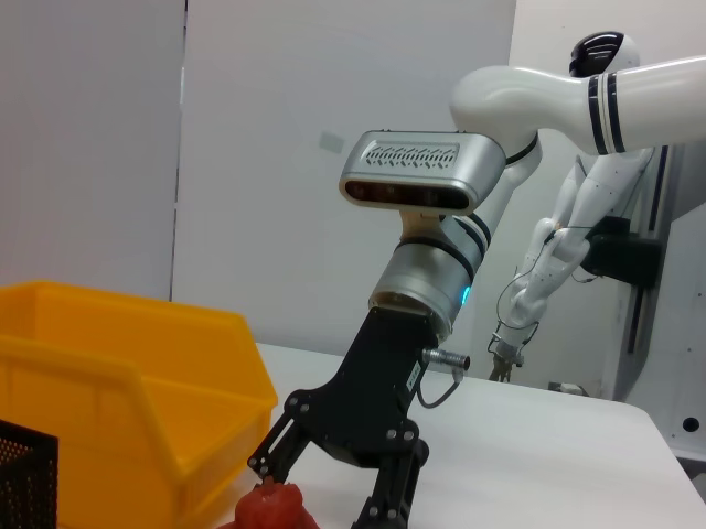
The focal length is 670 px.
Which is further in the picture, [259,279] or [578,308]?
[578,308]

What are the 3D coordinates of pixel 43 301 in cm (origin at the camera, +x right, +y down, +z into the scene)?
(-24.5, 2.8, 55.1)

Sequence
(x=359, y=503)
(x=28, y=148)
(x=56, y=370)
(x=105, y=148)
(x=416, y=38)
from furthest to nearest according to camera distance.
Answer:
(x=416, y=38)
(x=105, y=148)
(x=28, y=148)
(x=359, y=503)
(x=56, y=370)

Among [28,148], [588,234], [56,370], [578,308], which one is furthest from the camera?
[578,308]

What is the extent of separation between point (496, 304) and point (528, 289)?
1.024 feet

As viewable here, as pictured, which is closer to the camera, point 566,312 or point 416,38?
point 416,38

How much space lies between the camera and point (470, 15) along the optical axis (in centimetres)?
80.4

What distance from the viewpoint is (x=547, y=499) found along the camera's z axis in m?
0.534

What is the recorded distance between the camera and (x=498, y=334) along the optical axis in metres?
2.122

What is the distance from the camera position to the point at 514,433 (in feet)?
2.160

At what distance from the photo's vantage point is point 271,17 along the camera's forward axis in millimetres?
839

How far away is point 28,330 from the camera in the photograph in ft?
1.781

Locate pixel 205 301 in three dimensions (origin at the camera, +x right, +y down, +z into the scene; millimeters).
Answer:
(-189, 46, 908)

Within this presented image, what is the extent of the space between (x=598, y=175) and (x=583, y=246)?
0.694 ft

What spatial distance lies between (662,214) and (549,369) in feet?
2.338

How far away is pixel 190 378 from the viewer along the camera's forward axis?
0.523m

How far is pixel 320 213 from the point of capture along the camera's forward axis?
866mm

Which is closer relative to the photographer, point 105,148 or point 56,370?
point 56,370

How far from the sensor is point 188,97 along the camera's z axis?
0.870 metres

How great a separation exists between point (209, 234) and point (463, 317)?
0.351m

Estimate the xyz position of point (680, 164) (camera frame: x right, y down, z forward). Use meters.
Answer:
(0.940, -0.290, 1.912)

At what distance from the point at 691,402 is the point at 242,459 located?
180.8 cm

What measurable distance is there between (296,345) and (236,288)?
11.1cm
